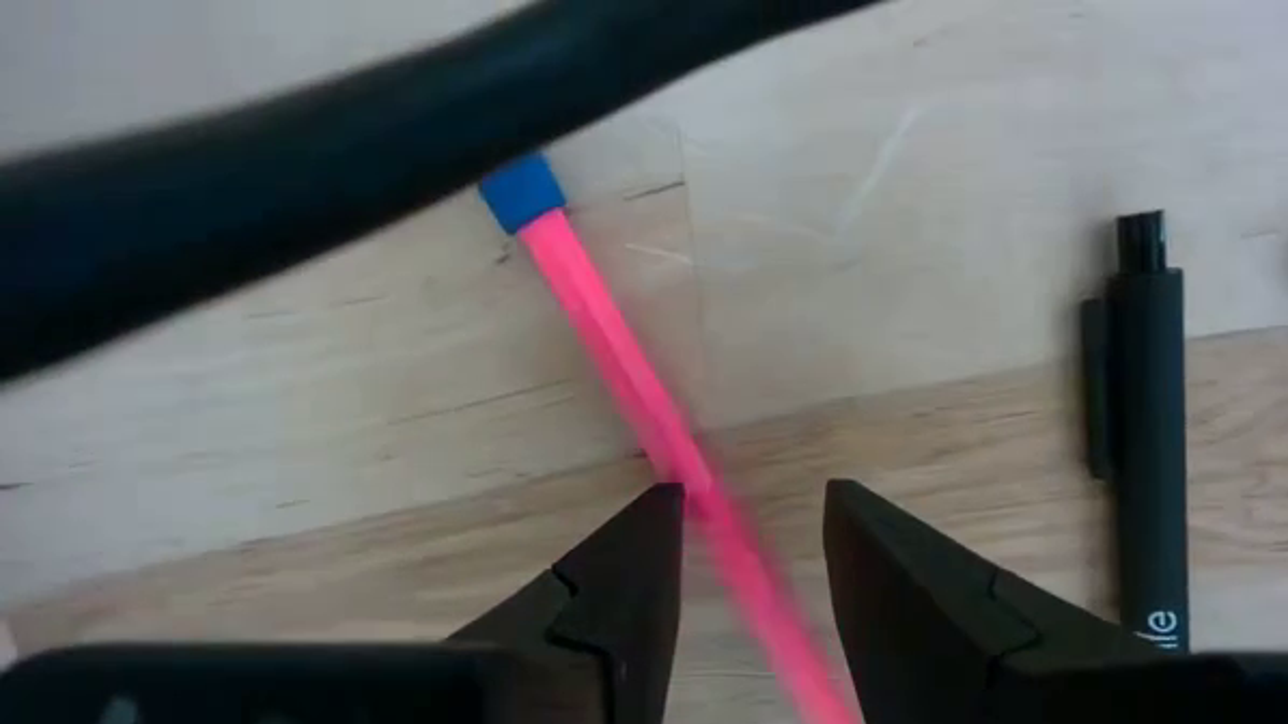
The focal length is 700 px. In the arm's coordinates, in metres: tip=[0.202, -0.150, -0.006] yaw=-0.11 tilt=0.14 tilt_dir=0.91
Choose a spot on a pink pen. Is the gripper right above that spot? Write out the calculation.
Pink pen: pixel (649, 410)
Going straight down, the gripper lands at: (749, 493)
Gap right in the image ≈ -0.017 m
Gap up in the image ≈ 0.015 m
Image right, in the arm's axes = (cos(yaw), sin(yaw)) = (cos(-0.11), sin(-0.11)) = (0.994, -0.110)
Image up, in the arm's axes = (-sin(yaw), cos(yaw)) = (0.110, 0.994)
Move = gap right × image right + gap up × image up = -0.017 × (0.994, -0.110) + 0.015 × (0.110, 0.994) = (-0.015, 0.017) m
Target = tip + move = (0.202, -0.150) + (-0.015, 0.017) = (0.187, -0.133) m
Length of the move = √((-0.015)² + 0.017²) = 0.023 m
Lined up (within 0.02 m)? 0.023 ≥ 0.02, so no
